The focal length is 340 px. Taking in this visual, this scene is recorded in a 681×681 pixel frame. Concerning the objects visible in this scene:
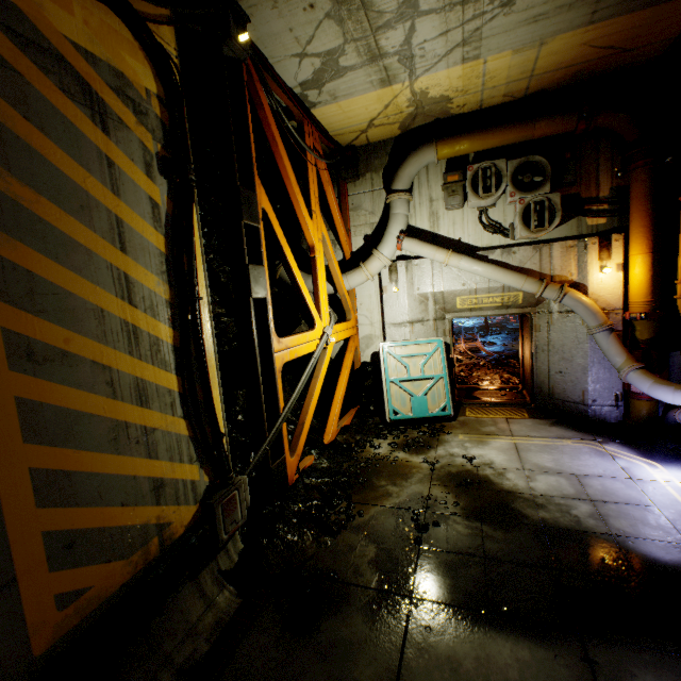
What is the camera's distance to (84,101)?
9.04ft

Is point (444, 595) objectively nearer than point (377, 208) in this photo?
Yes

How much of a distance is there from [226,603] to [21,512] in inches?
93.7

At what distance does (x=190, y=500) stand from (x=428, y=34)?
731cm

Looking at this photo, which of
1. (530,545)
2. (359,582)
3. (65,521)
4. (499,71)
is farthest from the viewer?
(499,71)

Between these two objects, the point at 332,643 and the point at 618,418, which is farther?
the point at 618,418

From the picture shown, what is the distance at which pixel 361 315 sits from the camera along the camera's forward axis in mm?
9586

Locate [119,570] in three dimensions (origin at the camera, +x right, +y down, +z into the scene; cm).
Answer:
(-185, 193, 286)

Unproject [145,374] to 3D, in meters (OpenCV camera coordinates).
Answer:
(-1.82, 0.31, 3.17)

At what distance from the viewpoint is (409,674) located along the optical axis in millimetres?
2867

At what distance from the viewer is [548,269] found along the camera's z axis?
7.66 m

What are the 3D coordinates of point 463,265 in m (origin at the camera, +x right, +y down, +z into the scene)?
(2.88, -1.76, 7.97)

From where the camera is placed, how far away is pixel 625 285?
7473mm

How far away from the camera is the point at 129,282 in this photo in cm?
305

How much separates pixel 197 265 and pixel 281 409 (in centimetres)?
264

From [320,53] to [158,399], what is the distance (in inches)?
230

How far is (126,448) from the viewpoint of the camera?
2.96 meters

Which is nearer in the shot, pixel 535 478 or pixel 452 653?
pixel 452 653

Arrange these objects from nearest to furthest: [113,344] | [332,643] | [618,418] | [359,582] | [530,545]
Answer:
[113,344], [332,643], [359,582], [530,545], [618,418]

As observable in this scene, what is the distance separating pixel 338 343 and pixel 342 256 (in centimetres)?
245

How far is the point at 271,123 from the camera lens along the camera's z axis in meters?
5.60

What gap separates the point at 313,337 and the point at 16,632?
5.19 m

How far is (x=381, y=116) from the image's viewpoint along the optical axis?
299 inches
